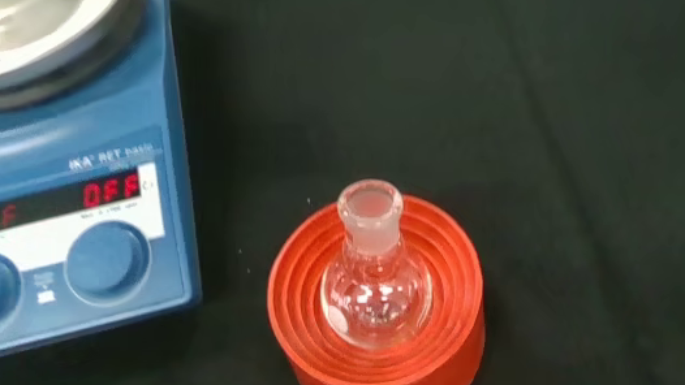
**Question:** I want to know how far the round-bottom flask is from the camera. A rough figure will do. Don't use digits.
**Answer:** three hundred thirty-nine millimetres

**Question:** how wide the round-bottom flask is? A rough figure will do. Don't use digits.
**Answer:** forty-two millimetres

